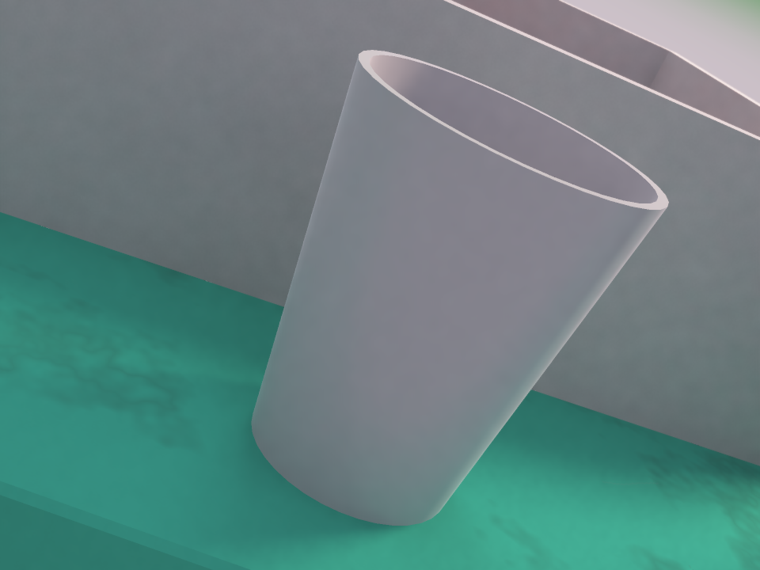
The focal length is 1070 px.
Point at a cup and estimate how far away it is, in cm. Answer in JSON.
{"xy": [435, 285], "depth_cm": 25.0}
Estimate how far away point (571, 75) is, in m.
0.362
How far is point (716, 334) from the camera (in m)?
0.414
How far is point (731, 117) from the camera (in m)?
0.577
